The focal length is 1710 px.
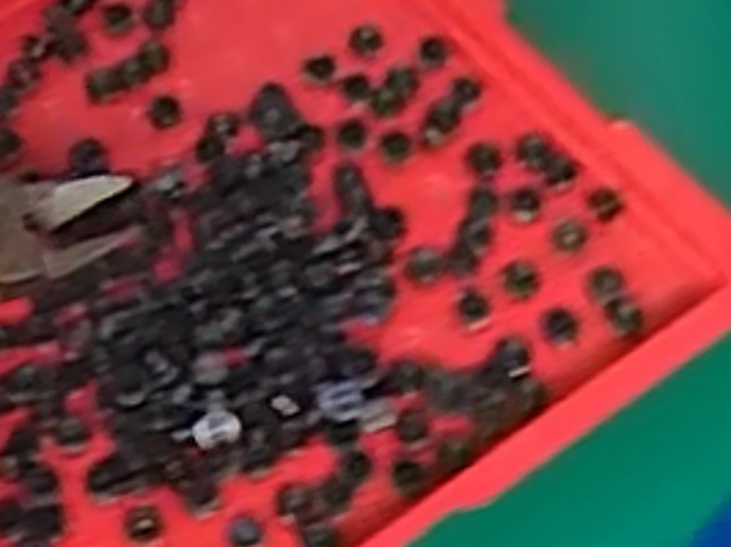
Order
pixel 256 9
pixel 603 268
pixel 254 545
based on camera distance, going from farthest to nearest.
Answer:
pixel 256 9, pixel 603 268, pixel 254 545

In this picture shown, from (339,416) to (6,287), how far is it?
0.04 m

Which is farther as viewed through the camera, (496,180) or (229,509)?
(496,180)

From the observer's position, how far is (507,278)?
21.3cm

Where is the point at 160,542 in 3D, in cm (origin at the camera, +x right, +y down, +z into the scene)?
(-2.3, 3.1, 19.4)

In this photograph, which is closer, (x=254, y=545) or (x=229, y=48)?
(x=254, y=545)

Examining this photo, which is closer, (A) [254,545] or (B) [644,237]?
(A) [254,545]

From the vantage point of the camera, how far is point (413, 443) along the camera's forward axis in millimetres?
200

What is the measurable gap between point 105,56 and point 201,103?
1.6cm

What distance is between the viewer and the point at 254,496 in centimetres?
19.7

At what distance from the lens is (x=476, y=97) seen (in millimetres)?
225

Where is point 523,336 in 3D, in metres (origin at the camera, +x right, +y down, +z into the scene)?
(0.019, 0.008, 0.209)

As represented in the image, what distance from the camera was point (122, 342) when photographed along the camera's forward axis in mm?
204

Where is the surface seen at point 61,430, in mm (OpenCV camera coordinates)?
(-36, 18, 199)

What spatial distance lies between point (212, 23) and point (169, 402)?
0.06 m

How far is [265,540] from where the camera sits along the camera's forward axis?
0.19 meters

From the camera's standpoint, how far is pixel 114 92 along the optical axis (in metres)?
0.23

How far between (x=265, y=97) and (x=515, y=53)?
0.03 metres

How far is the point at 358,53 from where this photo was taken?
230mm

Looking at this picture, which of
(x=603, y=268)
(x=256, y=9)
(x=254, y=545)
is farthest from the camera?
(x=256, y=9)

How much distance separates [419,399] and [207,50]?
0.196ft

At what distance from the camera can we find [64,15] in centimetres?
23.1
